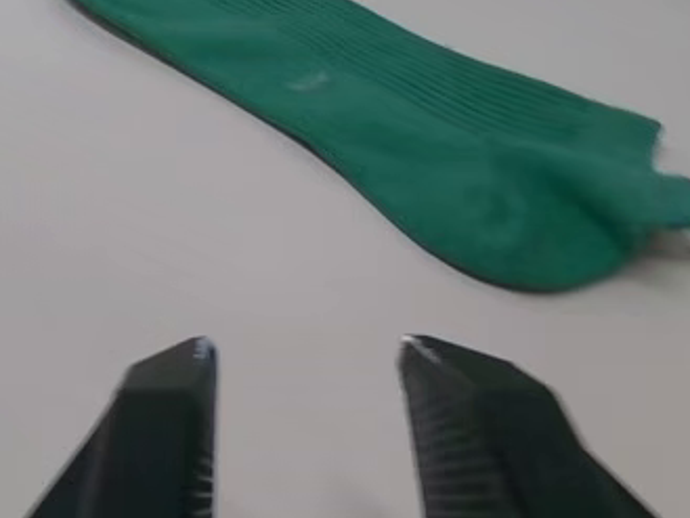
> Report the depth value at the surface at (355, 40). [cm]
27.7
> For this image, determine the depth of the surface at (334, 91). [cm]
24.7
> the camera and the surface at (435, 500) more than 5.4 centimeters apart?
Yes.
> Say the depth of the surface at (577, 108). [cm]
26.5
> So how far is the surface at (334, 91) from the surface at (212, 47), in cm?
4.0
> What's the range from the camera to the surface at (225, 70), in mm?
245
